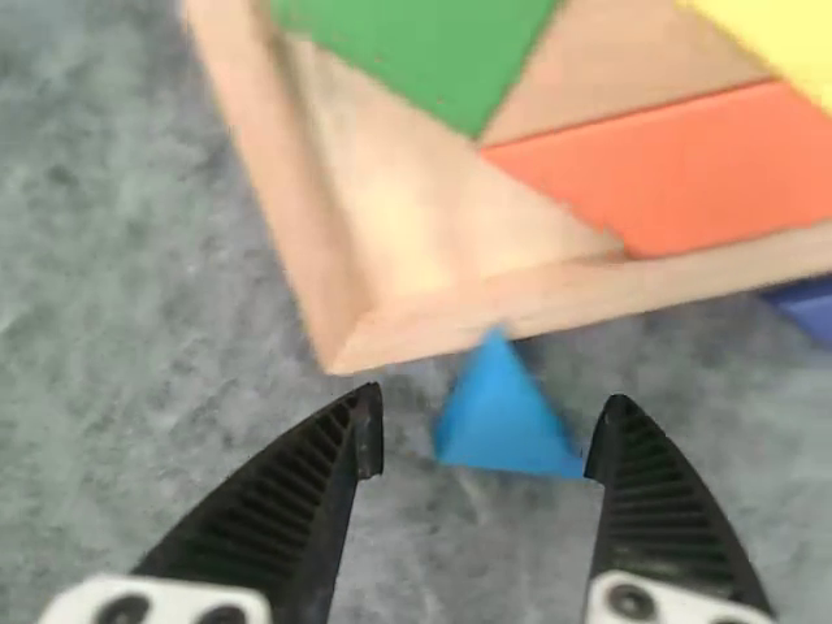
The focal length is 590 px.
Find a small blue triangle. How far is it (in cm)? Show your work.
Pixel: (498, 425)
Opposite edges: (444, 462), (544, 398)
Size in the image = √((544 - 444)² + (462 - 398)²) = 119 px
Real size ≈ 2.6 cm
Depth = focal length · real size / size in the image = 590 · 2.6 / 119 = 12.9 cm
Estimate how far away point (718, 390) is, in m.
0.143
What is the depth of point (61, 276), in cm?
11.8
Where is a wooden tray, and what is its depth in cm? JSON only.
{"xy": [411, 246], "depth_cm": 11.6}
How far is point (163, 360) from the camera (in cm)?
12.8
